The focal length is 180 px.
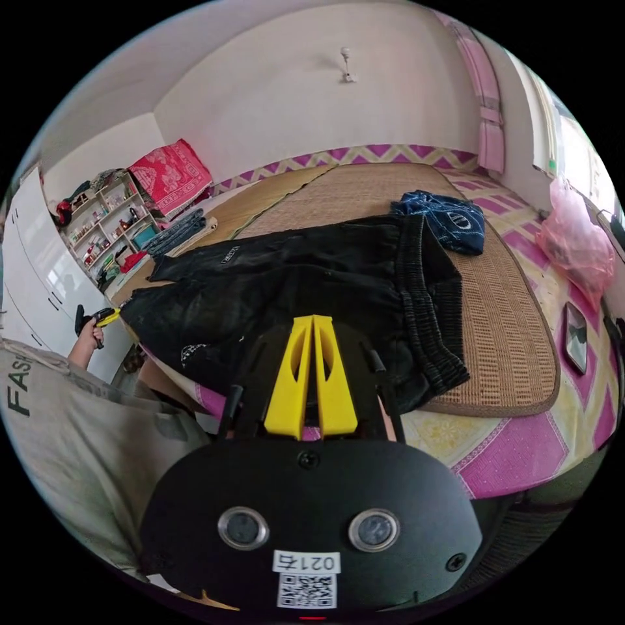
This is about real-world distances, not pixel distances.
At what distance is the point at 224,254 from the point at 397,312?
61.0 centimetres

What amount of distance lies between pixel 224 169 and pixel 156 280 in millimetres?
2348

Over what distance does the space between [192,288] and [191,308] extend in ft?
0.270

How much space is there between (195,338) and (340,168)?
5.863 feet

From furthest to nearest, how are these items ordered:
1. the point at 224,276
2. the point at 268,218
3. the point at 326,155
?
the point at 326,155 > the point at 268,218 > the point at 224,276

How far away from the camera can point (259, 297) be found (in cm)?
35.3

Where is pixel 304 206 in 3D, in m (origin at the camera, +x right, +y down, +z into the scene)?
(-0.050, -0.512, 0.761)

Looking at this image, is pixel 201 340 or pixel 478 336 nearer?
pixel 478 336

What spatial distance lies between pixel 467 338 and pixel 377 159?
1958 millimetres

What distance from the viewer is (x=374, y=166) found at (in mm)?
1238

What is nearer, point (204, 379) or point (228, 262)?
point (204, 379)

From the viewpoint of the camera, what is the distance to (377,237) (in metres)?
0.409

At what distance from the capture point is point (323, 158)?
152.8 cm

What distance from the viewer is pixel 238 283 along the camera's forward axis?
390mm

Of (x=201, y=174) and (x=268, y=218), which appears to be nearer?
(x=268, y=218)

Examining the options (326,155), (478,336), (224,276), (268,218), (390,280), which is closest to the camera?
(478,336)

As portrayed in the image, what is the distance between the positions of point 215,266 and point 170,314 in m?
0.218

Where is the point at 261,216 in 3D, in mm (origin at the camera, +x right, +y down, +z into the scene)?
(-259, -487, 795)

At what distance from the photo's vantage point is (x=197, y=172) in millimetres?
1867

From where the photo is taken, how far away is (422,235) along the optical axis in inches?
14.59

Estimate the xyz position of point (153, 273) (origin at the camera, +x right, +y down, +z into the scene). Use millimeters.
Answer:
(-825, -226, 719)

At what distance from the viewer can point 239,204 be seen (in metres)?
1.136

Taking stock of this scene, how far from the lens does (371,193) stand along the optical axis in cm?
73.3
